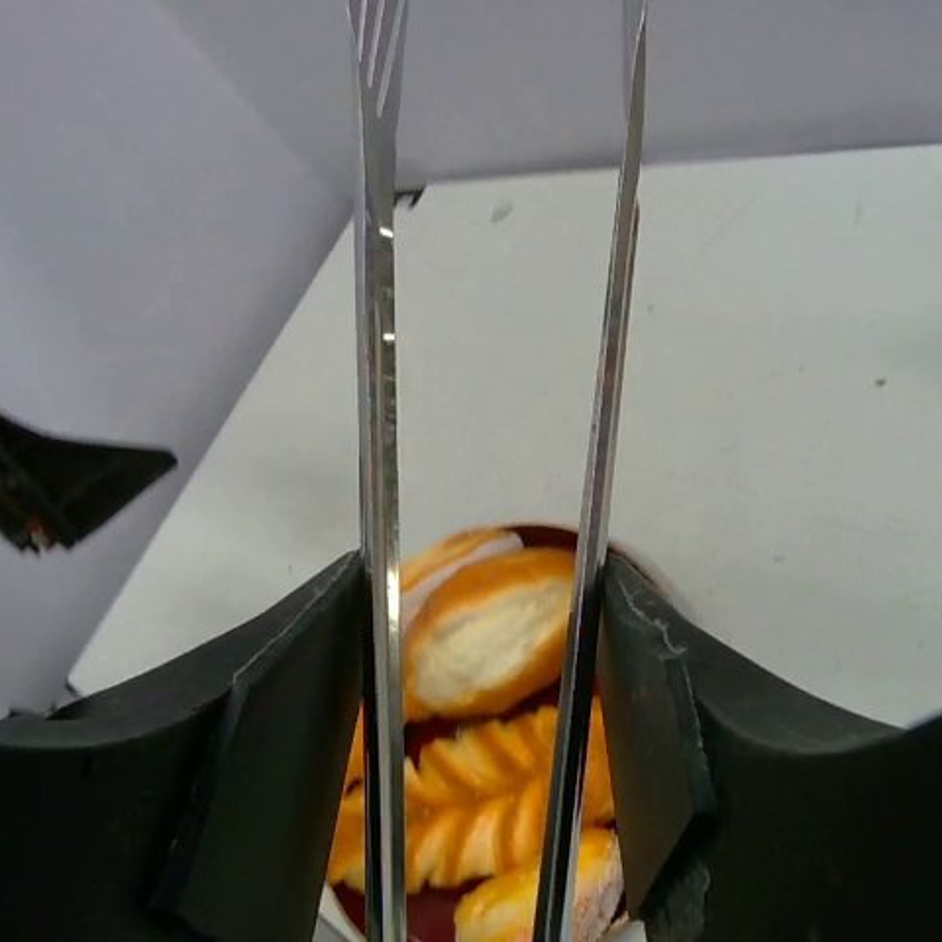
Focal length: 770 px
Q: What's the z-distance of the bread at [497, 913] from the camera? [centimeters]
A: 41.3
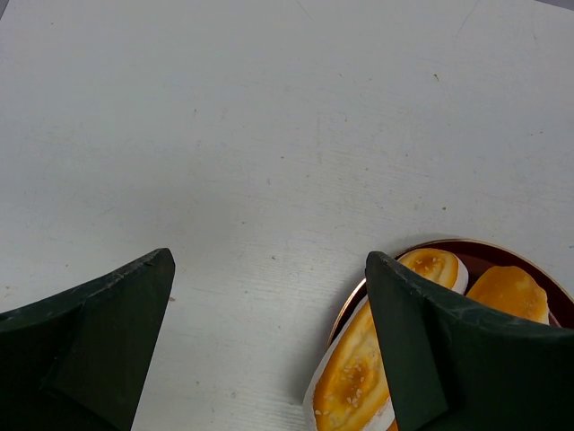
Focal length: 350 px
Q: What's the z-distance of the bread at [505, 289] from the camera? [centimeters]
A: 29.9
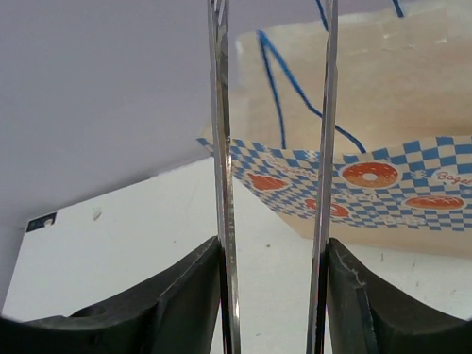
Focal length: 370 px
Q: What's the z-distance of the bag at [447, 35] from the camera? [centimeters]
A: 35.2
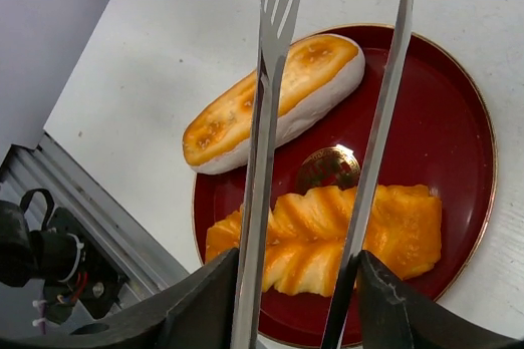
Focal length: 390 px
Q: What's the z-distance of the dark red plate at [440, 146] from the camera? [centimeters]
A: 33.4
